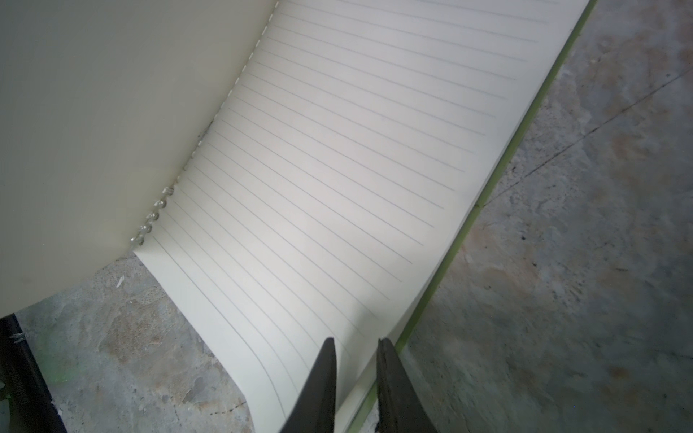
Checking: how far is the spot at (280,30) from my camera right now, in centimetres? 16.3 centimetres
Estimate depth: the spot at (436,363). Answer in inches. 4.2 inches
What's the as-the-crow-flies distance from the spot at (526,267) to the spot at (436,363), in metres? 0.054 metres
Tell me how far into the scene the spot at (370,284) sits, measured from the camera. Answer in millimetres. 118 millimetres
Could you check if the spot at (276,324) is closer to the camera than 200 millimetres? Yes
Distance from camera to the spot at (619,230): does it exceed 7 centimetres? Yes
